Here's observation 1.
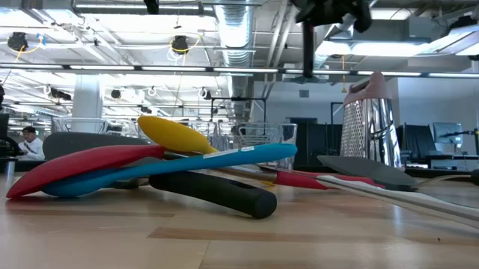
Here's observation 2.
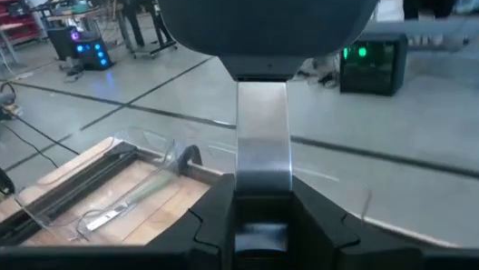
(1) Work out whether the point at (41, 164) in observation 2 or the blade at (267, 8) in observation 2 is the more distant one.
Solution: the point at (41, 164) in observation 2
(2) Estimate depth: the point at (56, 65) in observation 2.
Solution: 4.975 m
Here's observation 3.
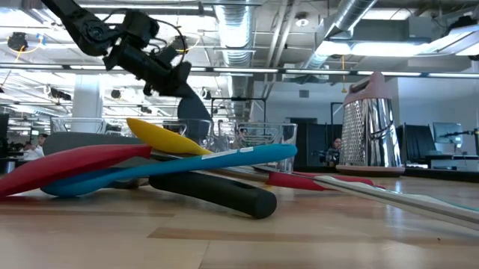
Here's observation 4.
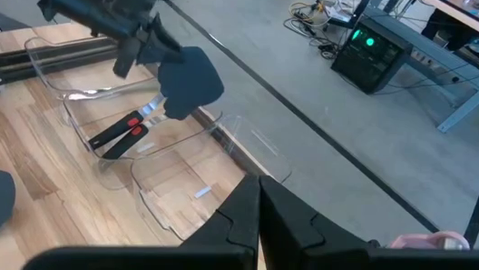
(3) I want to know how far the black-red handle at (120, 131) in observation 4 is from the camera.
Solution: 0.560 m
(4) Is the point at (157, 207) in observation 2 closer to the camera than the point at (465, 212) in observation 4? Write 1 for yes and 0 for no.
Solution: 1
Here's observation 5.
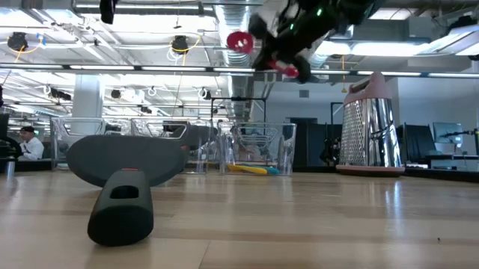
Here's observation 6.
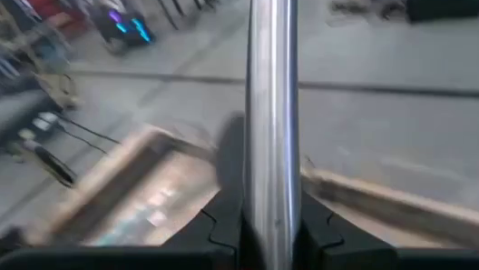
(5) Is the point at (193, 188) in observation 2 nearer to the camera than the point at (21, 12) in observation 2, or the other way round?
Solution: the point at (193, 188) in observation 2
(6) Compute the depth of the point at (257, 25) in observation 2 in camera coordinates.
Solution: 0.084 m
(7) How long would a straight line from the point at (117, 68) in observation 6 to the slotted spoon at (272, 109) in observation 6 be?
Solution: 4.671 m
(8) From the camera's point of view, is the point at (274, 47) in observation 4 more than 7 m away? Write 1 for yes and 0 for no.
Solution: 0
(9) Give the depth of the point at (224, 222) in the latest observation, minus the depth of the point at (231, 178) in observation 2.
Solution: -0.034 m
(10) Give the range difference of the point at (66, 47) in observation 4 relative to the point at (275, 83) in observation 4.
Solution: -1.779 m
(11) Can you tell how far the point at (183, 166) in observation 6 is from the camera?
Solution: 0.558 m
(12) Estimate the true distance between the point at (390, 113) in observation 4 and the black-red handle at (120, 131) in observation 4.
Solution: 2.670 m
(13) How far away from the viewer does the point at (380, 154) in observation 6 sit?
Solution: 1.564 m
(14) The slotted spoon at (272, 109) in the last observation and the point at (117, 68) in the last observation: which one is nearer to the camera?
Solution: the slotted spoon at (272, 109) in the last observation
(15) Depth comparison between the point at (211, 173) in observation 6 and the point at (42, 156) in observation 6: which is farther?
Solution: the point at (42, 156) in observation 6
